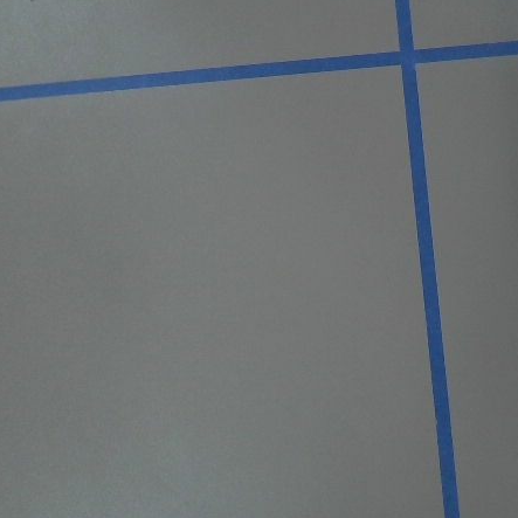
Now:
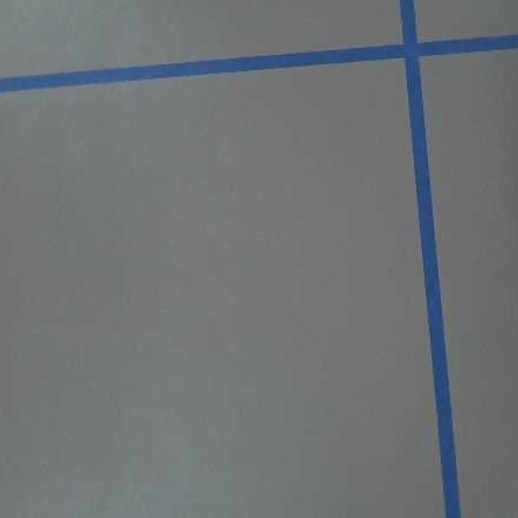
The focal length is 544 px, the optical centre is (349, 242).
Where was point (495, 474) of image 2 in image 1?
[494, 479]
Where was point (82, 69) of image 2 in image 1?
[80, 78]
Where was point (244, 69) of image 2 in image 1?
[242, 77]
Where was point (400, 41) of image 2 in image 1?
[397, 48]
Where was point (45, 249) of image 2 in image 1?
[44, 257]
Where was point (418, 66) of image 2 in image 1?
[414, 73]
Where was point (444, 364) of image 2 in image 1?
[443, 369]
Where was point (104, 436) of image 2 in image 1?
[104, 444]
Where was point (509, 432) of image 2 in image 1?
[507, 437]
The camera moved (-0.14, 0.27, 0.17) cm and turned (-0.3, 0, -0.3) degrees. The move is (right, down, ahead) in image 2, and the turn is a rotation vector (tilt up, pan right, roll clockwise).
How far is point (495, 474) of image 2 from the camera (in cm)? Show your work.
In image 1: (494, 479)
Lens distortion: small
Corrected for the turn = (494, 479) rotated by (0.3, 0, 0.3) degrees = (492, 476)
Parallax in x = 492 - 495 = -3 px, too small to triangulate
Depth by eye ≈ 36.2 cm
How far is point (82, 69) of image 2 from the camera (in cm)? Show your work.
In image 1: (80, 78)
Lens distortion: small
Corrected for the turn = (80, 78) rotated by (0.3, 0, 0.3) degrees = (80, 73)
Parallax in y = 73 - 69 = 4 px, too small to triangulate
Depth by eye ≈ 38.3 cm
